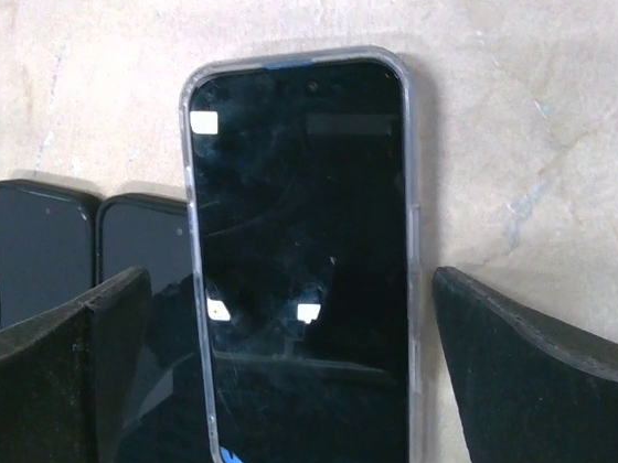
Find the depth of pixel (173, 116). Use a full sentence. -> The estimated depth of pixel (173, 116) from the camera is 18.9 cm.
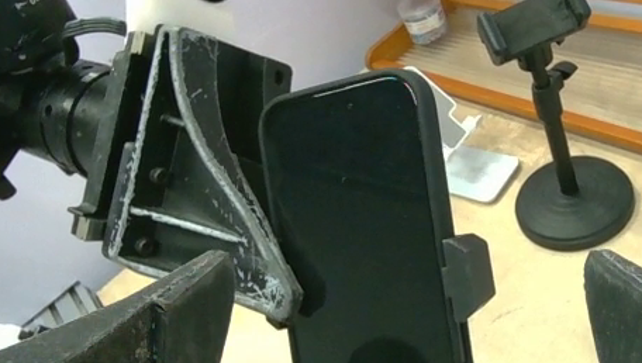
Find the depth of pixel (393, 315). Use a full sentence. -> The estimated depth of pixel (393, 315) from the camera is 21.9 cm.
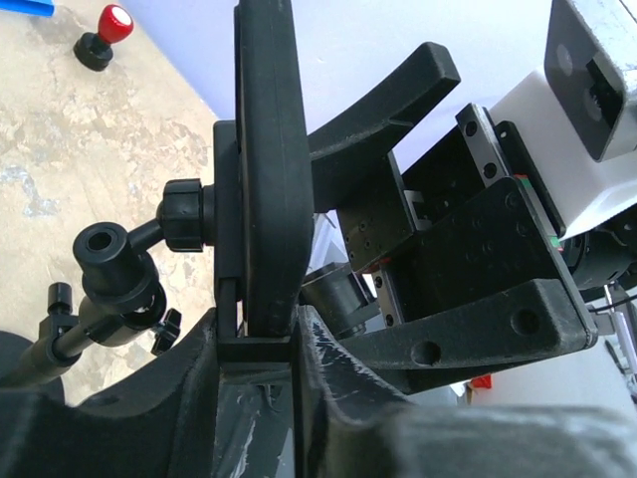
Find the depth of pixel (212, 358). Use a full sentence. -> The estimated depth of pixel (212, 358) from the camera is 9.8 cm.
